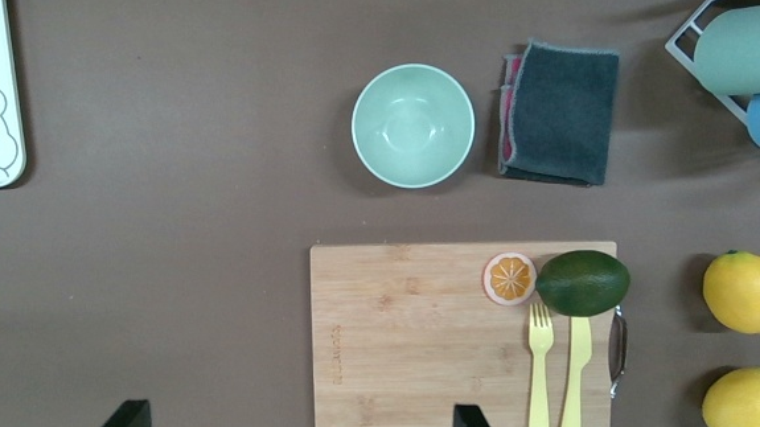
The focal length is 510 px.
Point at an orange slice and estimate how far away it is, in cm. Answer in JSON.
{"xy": [509, 278], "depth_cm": 54.6}
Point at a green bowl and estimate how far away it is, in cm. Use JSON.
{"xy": [411, 124], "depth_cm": 53.9}
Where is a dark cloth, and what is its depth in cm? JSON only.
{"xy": [558, 111], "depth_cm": 52.7}
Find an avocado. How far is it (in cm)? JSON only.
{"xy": [582, 282], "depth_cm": 49.1}
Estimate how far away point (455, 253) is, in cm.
55.1
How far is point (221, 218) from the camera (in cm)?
57.1
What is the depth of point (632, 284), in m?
0.561
